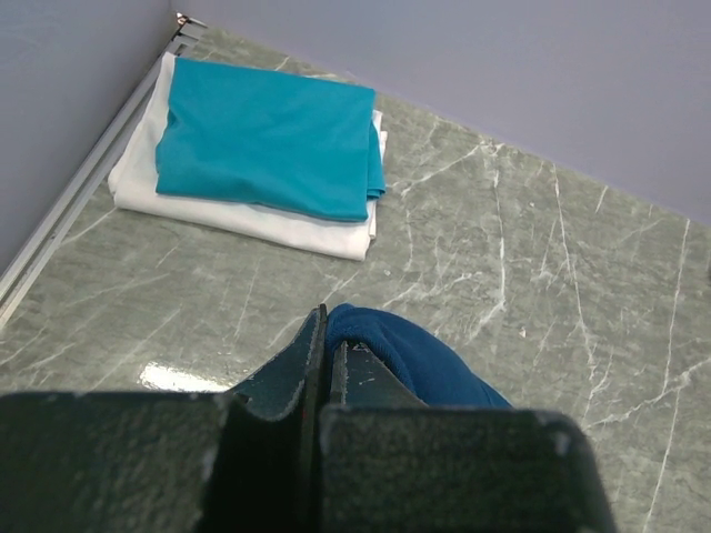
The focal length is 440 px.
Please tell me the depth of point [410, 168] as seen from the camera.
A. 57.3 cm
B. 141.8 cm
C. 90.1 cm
A
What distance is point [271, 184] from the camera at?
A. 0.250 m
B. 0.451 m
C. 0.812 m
B
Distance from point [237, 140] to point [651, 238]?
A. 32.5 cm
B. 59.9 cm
B
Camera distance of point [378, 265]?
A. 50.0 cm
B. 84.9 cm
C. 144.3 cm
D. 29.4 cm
A
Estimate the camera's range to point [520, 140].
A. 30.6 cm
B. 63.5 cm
B
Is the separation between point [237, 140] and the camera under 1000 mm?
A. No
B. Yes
B
